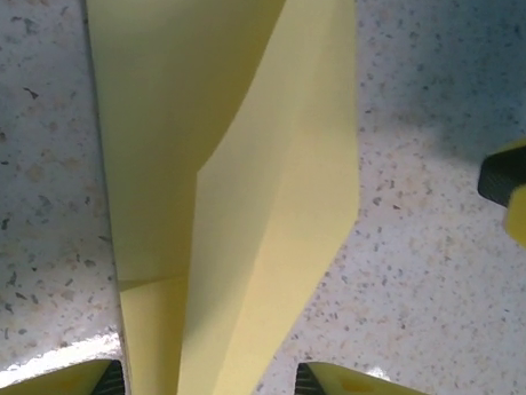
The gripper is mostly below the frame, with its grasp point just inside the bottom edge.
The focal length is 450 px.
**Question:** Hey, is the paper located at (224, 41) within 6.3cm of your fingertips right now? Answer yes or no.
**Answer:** No

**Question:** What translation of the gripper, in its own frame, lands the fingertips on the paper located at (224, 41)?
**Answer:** Right by 0.4cm, up by 6.0cm and forward by 7.1cm

